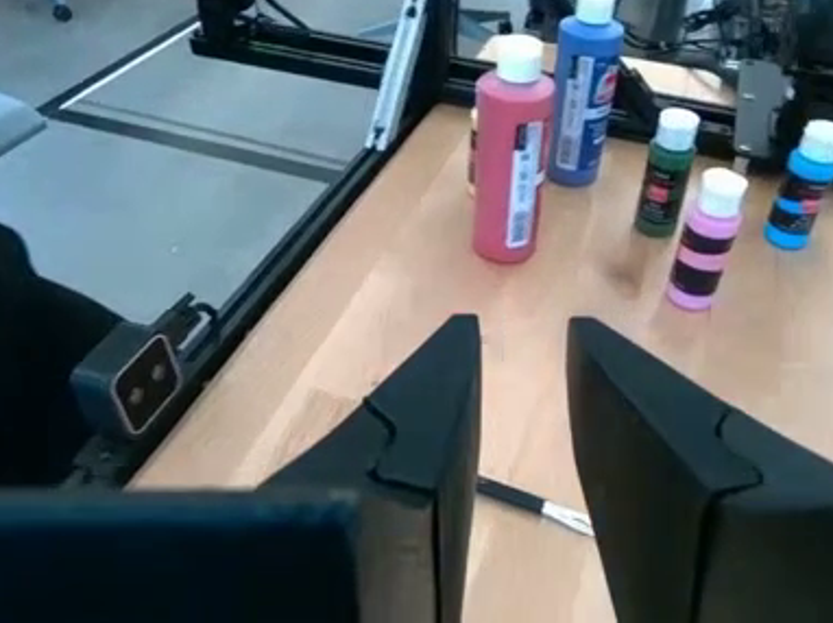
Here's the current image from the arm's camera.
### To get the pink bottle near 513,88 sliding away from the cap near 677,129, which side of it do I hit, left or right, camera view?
Right

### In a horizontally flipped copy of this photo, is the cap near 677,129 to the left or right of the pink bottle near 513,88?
Left

